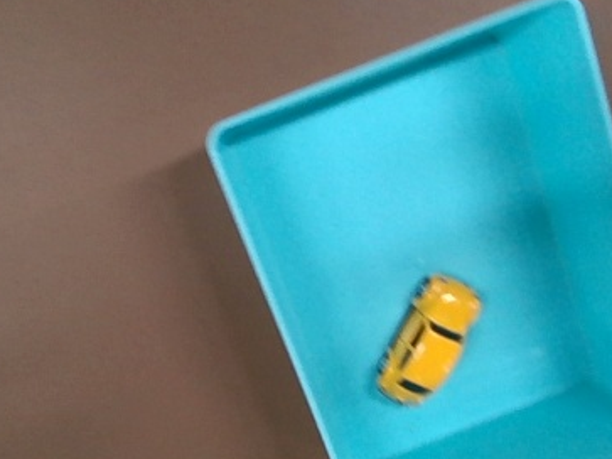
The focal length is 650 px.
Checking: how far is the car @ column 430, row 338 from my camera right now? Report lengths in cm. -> 50.9 centimetres.
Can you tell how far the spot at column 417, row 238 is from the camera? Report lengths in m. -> 0.530 metres.
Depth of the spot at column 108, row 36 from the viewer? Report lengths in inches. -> 18.5 inches.
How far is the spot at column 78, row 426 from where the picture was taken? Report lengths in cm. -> 51.5 centimetres.
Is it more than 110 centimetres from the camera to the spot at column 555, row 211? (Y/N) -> N.
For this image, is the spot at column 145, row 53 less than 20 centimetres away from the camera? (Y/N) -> N.
